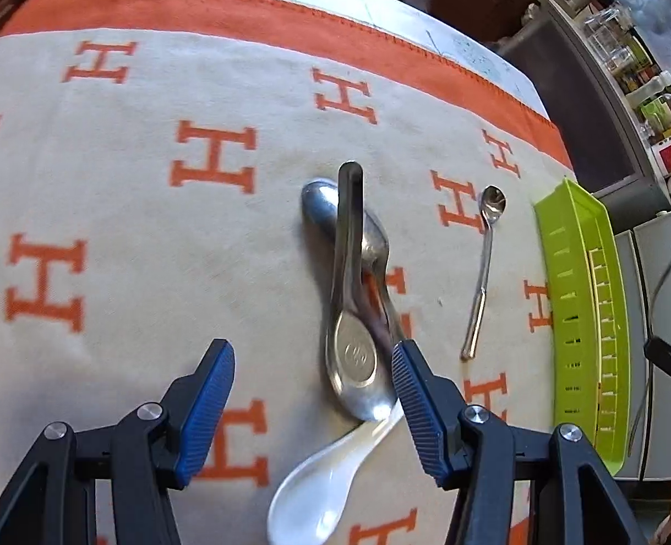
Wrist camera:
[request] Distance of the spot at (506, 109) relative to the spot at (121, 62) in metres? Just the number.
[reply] 0.386
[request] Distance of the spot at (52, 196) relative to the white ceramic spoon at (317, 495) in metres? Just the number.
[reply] 0.198
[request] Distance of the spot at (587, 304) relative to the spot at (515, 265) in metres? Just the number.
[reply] 0.077
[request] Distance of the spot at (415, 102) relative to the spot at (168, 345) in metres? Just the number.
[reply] 0.254
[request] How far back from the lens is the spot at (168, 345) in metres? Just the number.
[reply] 0.137
